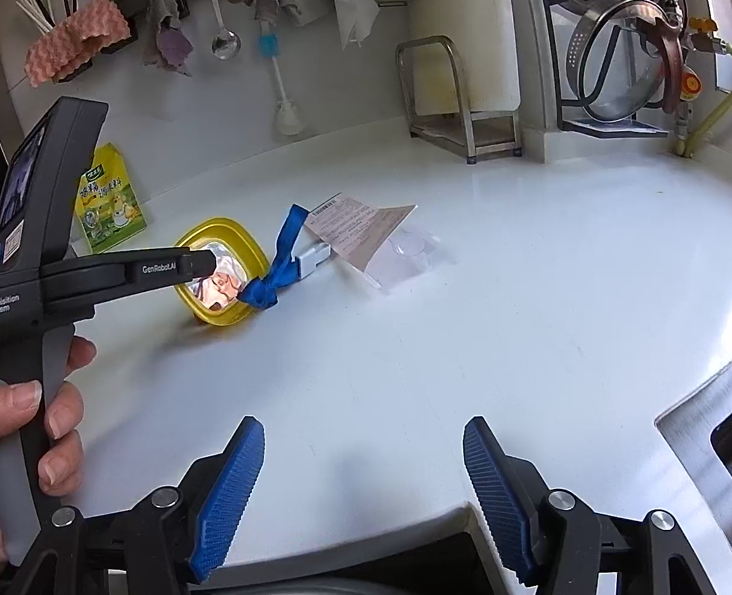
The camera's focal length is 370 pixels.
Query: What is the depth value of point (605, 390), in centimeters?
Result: ~14.8 centimeters
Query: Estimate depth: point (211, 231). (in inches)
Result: ~9.6 inches
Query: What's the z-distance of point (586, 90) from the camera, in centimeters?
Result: ~31.6 centimeters
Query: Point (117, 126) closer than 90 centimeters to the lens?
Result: yep
